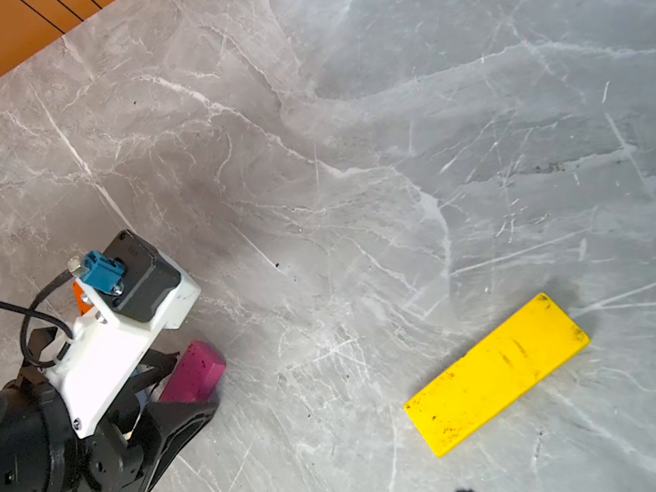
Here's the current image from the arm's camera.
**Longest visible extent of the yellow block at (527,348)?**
approx. 0.089 meters

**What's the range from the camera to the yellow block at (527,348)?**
approx. 0.216 meters

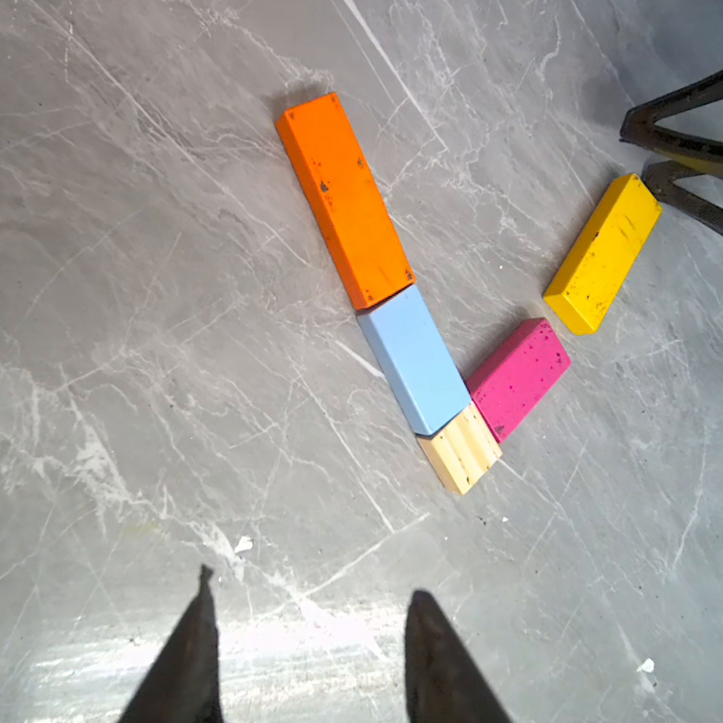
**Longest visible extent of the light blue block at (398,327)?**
approx. 0.060 meters

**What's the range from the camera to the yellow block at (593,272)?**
approx. 0.287 meters

